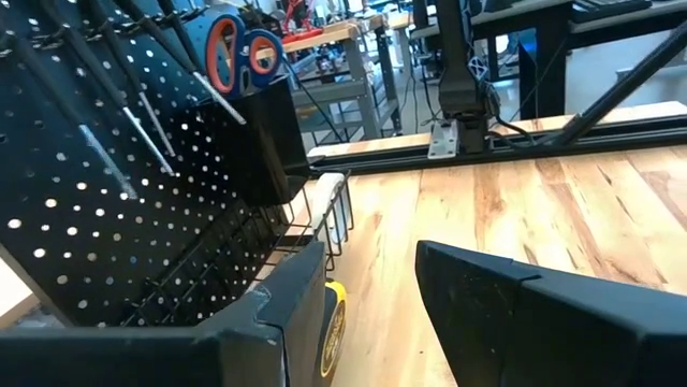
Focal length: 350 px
1. What's the distance from my viewpoint to the spot at column 323, row 39?
Approx. 188.1 cm
2. At what distance from the camera does the yellow tape measure at column 334, row 321 appear?
Approx. 26.8 cm
3. How far into the scene is the peg board at column 97, row 204, counting from the camera?
Approx. 28.6 cm
